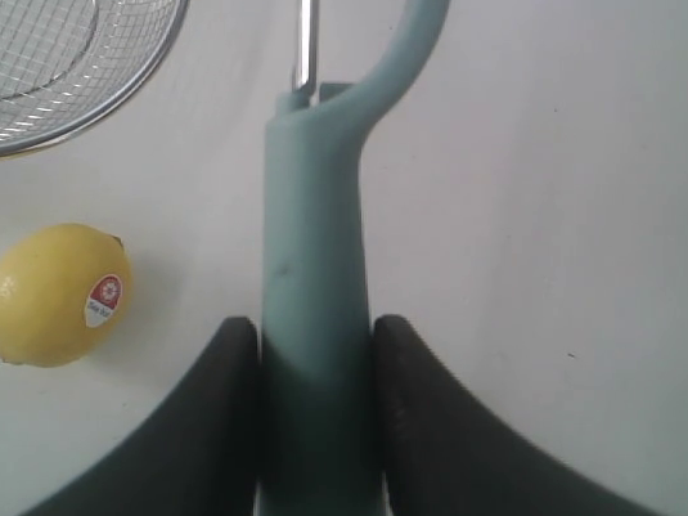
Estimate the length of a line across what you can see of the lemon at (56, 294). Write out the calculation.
Actual span: about 5.6 cm
Endpoints: (29, 236), (85, 353)
Apparent span = sqrt((85 - 29)^2 + (353 - 236)^2) = 130 px
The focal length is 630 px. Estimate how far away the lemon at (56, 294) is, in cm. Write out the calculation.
Distance = focal length * actual span / apparent span = 630 * 5.6 / 130 = 27.1 cm
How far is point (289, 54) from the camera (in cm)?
36.9
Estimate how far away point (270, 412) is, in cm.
11.2
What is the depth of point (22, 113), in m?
0.33
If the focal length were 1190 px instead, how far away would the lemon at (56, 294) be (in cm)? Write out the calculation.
Distance = focal length * actual span / apparent span = 1190 * 5.6 / 130 = 51.3 cm
